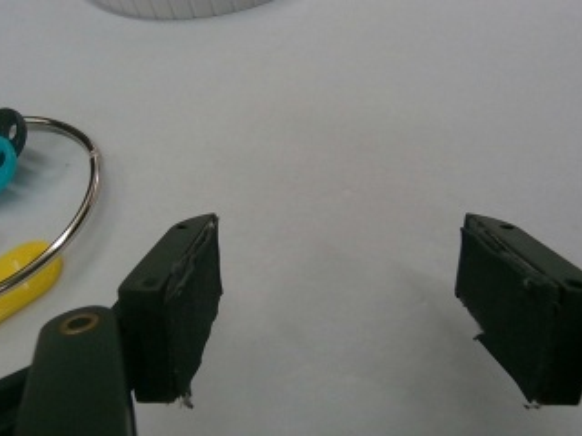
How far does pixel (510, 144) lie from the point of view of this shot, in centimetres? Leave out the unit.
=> 14
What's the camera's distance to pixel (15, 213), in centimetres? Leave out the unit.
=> 15
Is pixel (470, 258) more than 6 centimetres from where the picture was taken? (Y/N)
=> Y.
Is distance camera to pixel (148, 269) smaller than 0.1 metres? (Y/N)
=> Y.
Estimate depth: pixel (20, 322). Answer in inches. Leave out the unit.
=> 5
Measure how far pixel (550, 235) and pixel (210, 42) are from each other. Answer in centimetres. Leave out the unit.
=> 16
